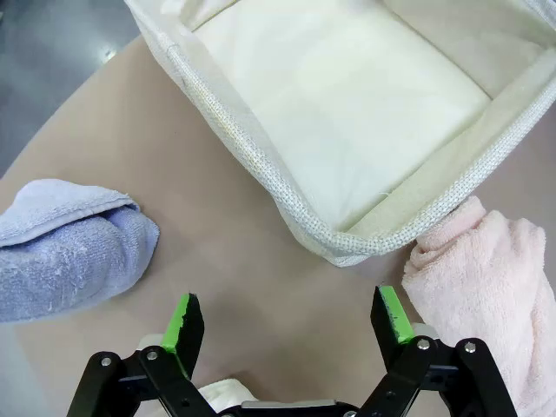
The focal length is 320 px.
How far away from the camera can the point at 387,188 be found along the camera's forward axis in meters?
0.23

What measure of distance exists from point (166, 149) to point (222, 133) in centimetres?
16.6

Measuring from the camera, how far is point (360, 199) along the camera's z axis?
9.31 inches

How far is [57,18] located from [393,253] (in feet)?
8.43

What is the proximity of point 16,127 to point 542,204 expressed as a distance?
2347 millimetres

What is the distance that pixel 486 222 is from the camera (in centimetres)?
17.2

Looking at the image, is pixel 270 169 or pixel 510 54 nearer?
pixel 270 169

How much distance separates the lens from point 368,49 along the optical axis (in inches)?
9.83

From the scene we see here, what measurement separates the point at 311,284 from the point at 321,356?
0.06 meters

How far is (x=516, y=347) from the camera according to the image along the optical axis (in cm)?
13.8

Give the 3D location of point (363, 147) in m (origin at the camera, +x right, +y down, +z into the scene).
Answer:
(0.069, -0.052, 0.241)

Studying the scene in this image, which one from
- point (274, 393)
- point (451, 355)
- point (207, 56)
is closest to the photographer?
point (451, 355)

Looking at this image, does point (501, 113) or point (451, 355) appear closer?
point (451, 355)

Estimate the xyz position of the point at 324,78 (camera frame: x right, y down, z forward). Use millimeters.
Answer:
(41, -115, 252)

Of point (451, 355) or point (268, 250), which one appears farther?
point (268, 250)

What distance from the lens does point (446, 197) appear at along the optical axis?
0.10 m

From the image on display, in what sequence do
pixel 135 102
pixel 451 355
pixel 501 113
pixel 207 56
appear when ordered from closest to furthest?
1. pixel 451 355
2. pixel 501 113
3. pixel 207 56
4. pixel 135 102

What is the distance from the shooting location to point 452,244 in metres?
0.18

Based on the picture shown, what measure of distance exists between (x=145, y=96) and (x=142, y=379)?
27.4 centimetres

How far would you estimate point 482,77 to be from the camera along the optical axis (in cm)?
21.9

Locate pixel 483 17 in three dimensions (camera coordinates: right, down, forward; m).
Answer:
(0.155, -0.146, 0.167)

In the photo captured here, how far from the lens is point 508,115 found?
0.12 m

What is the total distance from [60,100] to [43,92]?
226 millimetres
